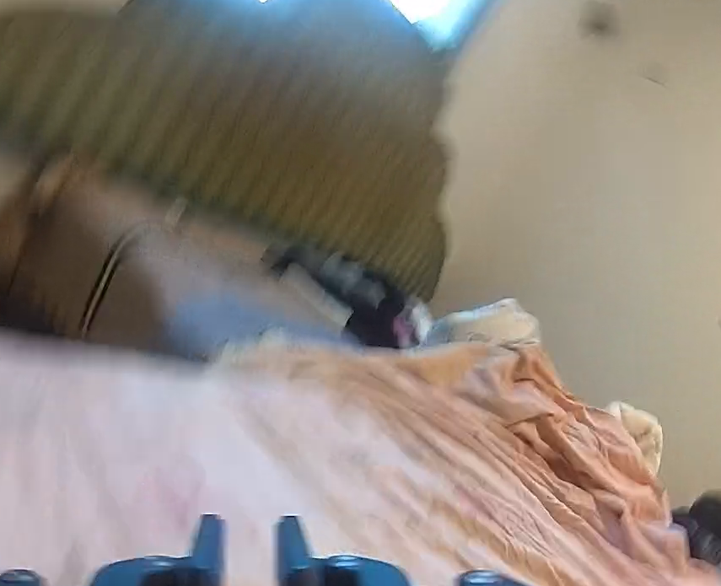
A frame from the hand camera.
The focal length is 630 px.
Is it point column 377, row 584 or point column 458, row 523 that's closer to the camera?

Checking point column 377, row 584 against point column 458, row 523, the one with less depth is point column 377, row 584.

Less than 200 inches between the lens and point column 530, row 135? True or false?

true

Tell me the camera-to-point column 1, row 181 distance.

Measured from the camera, point column 1, row 181 is 43.8 inches away.

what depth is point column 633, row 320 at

The camera is separated from point column 633, row 320 by 91.1 inches.

